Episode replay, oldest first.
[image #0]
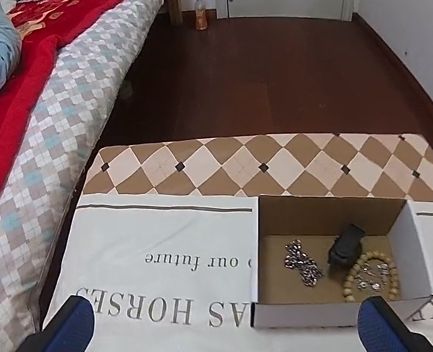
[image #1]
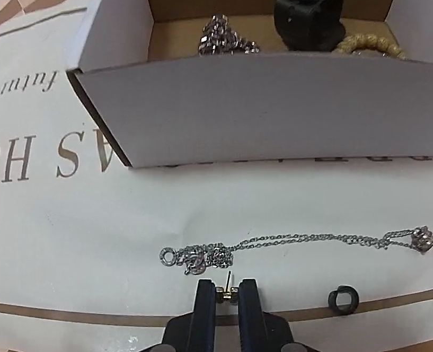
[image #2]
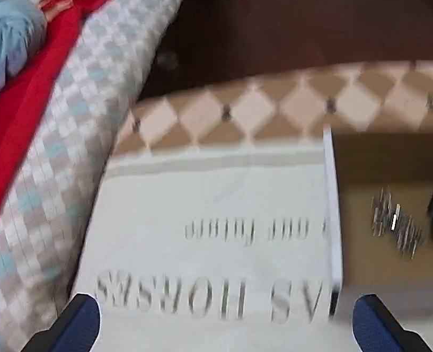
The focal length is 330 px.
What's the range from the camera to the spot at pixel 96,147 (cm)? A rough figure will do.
45 cm
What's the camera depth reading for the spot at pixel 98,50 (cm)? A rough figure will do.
58 cm
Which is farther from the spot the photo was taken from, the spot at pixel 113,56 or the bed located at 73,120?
The spot at pixel 113,56
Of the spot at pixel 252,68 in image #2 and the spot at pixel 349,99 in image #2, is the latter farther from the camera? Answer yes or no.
No
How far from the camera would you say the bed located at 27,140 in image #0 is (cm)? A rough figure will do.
52 cm
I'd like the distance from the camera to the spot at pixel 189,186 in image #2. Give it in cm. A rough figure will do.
32 cm
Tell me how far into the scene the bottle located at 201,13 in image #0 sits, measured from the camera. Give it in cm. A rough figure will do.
190 cm
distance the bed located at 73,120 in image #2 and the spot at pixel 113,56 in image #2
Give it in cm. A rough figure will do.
19 cm
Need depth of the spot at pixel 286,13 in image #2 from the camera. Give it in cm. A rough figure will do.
145 cm
